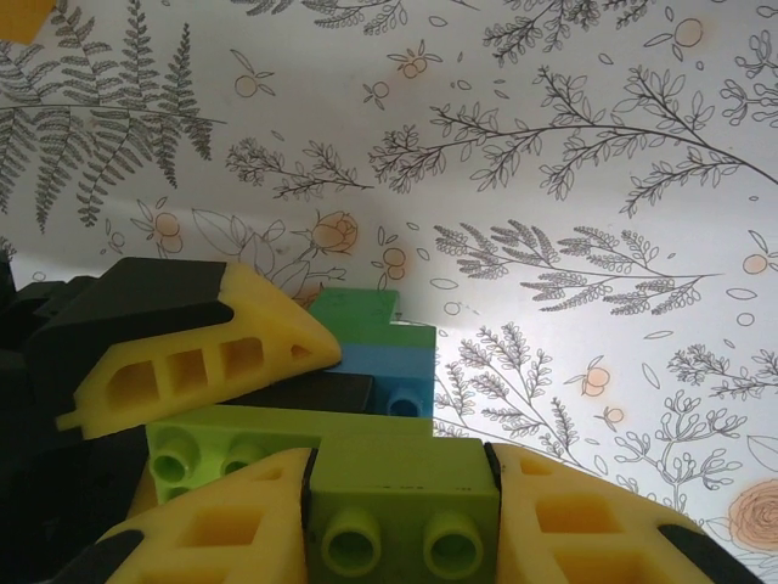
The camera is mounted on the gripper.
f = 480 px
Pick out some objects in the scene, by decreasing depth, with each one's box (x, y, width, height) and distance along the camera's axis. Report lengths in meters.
- green toy block: [309, 287, 90, 39], 0.179 m
- green toy block: [322, 321, 114, 28], 0.152 m
- blue toy block: [329, 344, 106, 73], 0.126 m

